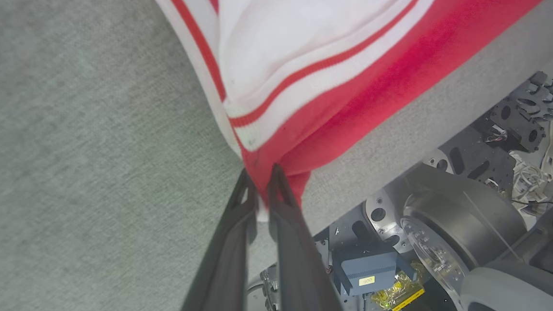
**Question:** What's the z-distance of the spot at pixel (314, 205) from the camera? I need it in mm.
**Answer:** roughly 137 mm

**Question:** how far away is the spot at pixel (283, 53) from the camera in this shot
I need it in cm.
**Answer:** roughly 9.4 cm

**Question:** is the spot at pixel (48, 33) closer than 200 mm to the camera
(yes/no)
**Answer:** yes

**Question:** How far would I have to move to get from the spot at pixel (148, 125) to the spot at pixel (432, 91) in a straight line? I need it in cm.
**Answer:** roughly 14.2 cm

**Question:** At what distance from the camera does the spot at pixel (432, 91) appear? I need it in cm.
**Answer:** roughly 12.5 cm

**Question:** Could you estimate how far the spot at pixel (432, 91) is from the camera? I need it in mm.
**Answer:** roughly 125 mm

